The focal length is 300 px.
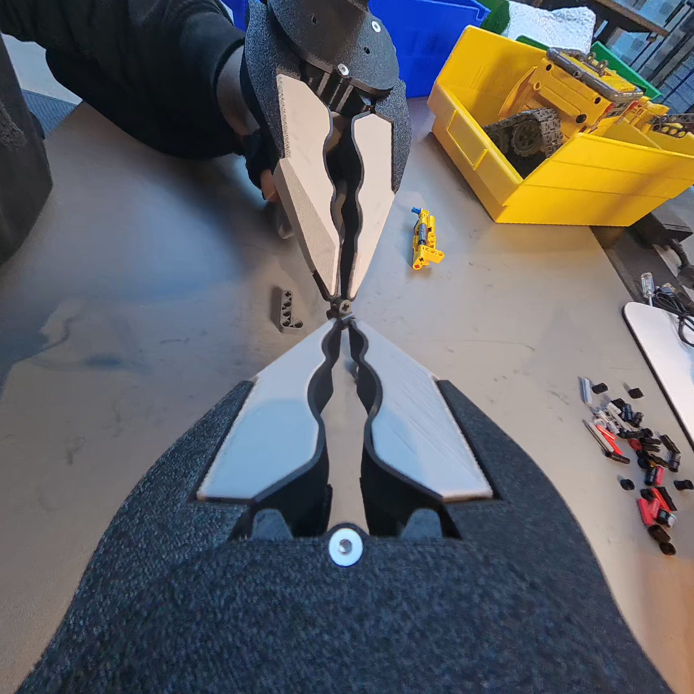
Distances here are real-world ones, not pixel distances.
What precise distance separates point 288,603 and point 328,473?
116mm

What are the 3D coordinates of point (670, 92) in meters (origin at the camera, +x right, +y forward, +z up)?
(3.746, 3.514, 2.948)

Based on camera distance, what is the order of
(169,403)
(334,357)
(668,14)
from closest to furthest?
(334,357) → (169,403) → (668,14)

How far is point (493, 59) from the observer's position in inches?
14.80

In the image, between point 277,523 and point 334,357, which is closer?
point 277,523

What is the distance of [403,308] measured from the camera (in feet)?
0.80

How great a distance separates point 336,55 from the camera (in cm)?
15.1

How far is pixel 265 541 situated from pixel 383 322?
19.2 cm

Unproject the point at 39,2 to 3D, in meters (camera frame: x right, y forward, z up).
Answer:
(-0.218, 0.220, 0.245)

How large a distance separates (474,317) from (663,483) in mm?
184

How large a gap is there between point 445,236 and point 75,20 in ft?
1.09

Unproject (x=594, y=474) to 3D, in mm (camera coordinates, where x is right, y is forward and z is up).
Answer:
(176, 212, -91)

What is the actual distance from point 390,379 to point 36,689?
86mm

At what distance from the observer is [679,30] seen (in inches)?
136.12

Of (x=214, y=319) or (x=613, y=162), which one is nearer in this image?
(x=214, y=319)

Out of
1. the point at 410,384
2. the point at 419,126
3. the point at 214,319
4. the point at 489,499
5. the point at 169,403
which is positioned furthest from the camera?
the point at 419,126

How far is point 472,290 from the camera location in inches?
10.99

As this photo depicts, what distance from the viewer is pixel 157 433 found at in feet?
0.51

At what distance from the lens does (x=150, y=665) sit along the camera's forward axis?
0.128 ft

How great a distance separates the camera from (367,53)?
16.2 centimetres

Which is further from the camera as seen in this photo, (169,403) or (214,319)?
(214,319)

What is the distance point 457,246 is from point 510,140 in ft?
0.60

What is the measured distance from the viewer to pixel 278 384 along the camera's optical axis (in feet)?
0.31
